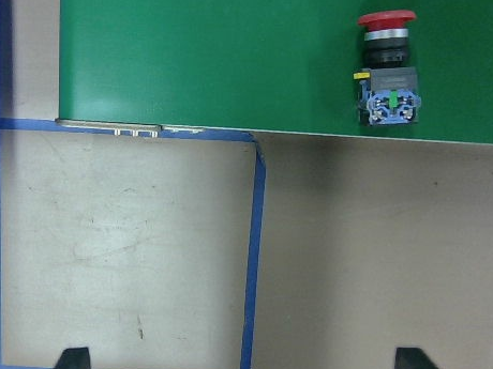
**Question:** What lateral offset separates the red-capped button from the gripper's fingertips?
**Answer:** right: 11.4 cm

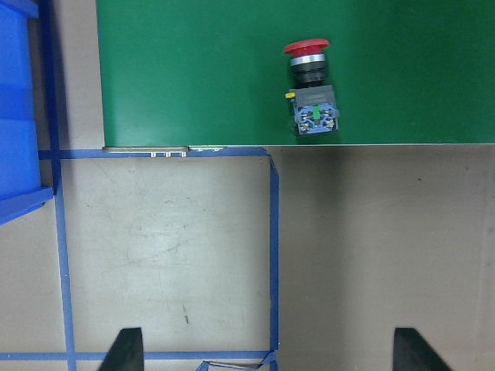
**Question:** What lateral offset separates the red-capped button from the gripper's fingertips?
**Answer:** right: 4.9 cm

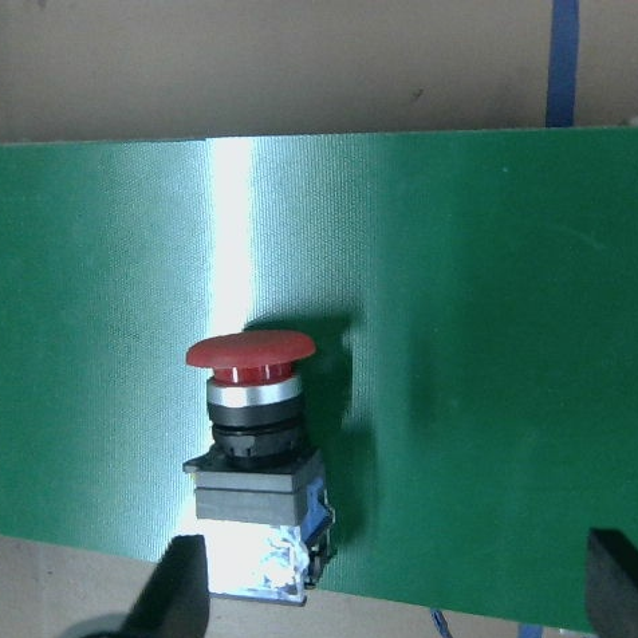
**Question:** What lateral offset separates the red-capped button from the gripper's fingertips?
**Answer:** left: 4.0 cm

